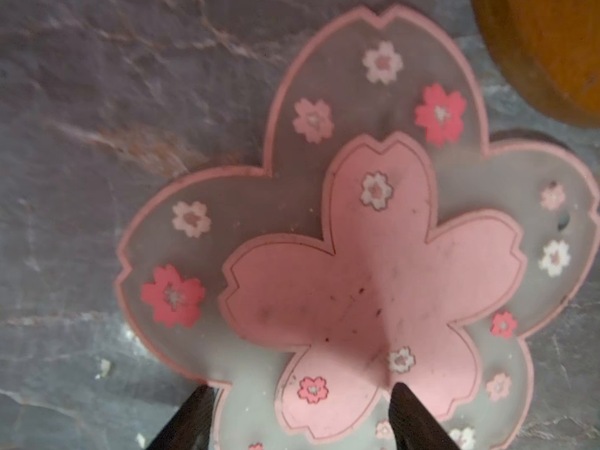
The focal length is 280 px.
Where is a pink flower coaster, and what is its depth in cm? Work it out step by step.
Position in the image: (340, 271)
Endpoints: (214, 438), (511, 140)
Size in the image = sqrt((511 - 214)**2 + (438 - 140)**2) = 421 px
Real size ~ 13.6 cm
Distance from the camera = focal length * real size / size in the image = 280 * 13.6 / 421 = 9.0 cm
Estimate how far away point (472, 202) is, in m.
0.091
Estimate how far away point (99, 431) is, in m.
0.095
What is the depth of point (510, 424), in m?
0.118
